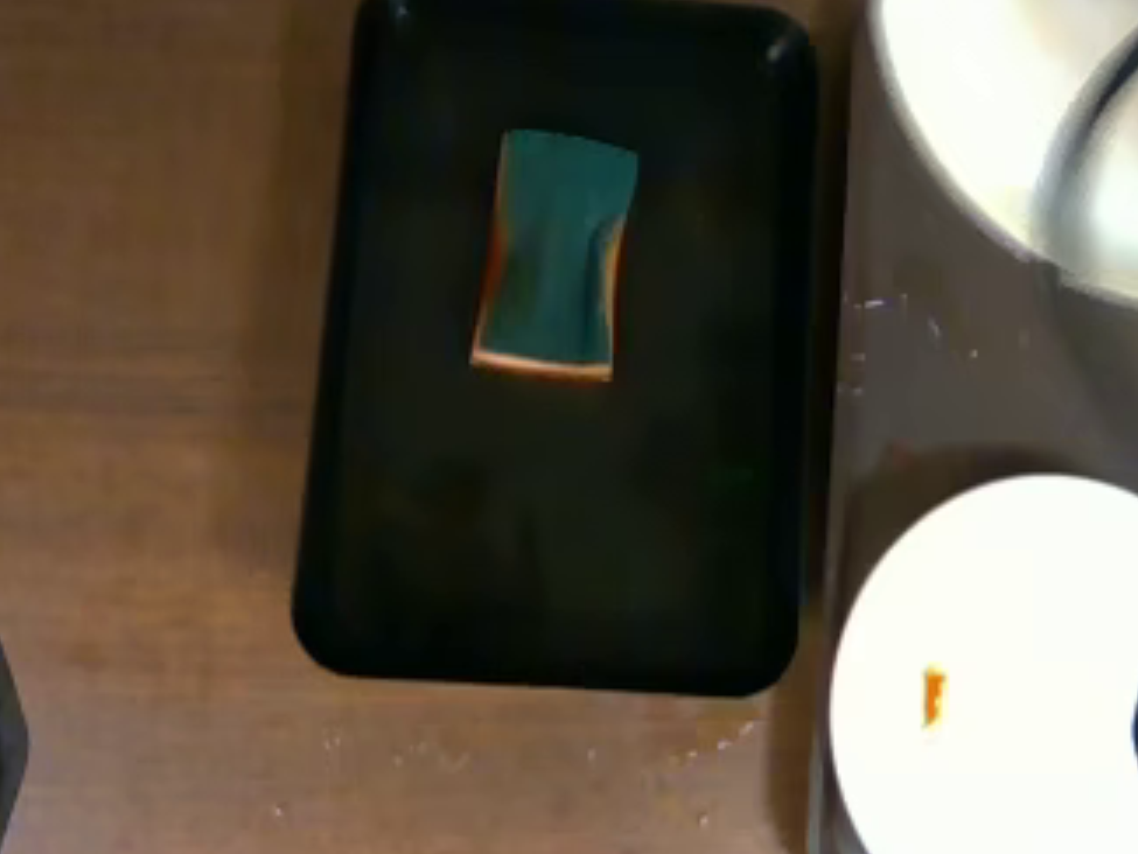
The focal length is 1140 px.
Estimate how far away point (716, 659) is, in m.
0.46
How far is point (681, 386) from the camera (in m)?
0.48
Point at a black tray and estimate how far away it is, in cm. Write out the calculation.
Location: (414, 533)
Edge pixels: (323, 315), (806, 368)
Apparent span = √((806 − 323)² + (368 − 315)²) = 486 px
Actual span ≈ 20.1 cm
Depth = focal length × actual span / apparent span = 1140 × 20.1 / 486 = 47.1 cm
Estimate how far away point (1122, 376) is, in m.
0.50
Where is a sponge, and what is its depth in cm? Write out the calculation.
Location: (558, 260)
Edge pixels: (541, 372), (573, 133)
Apparent span = √((573 − 541)² + (372 − 133)²) = 241 px
Actual span ≈ 9.8 cm
Depth = focal length × actual span / apparent span = 1140 × 9.8 / 241 = 46.4 cm
